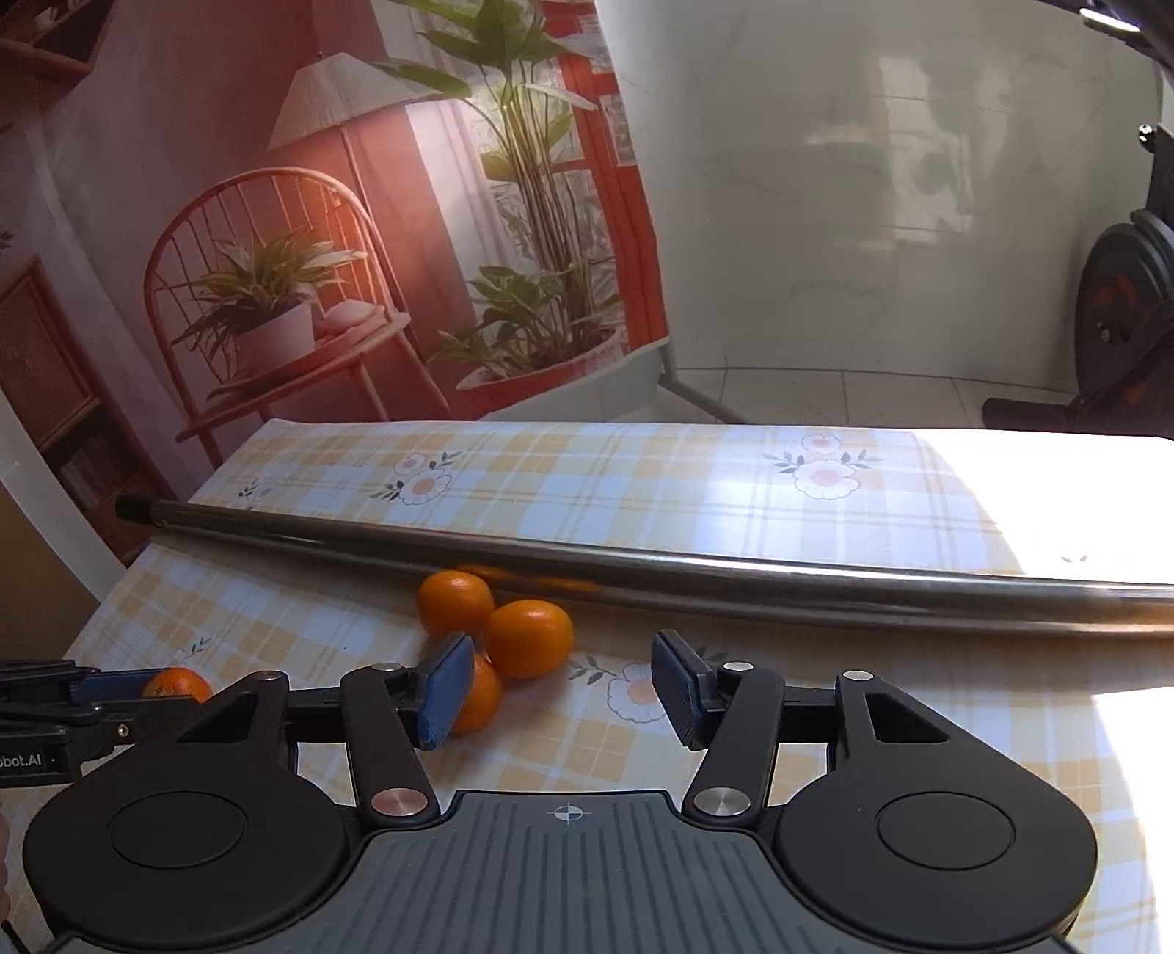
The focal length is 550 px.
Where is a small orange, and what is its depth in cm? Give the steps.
Location: (527, 634)
Opposite edges: (485, 638), (573, 638)
Apparent span = 573 − 485 = 88 px
Real span ≈ 3.9 cm
Depth = focal length × real span ÷ apparent span = 550 × 3.9 ÷ 88 = 24.4 cm
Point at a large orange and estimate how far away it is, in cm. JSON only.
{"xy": [177, 680], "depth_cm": 18.6}
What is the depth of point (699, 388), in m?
1.30
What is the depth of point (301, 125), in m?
0.61
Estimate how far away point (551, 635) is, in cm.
23.3
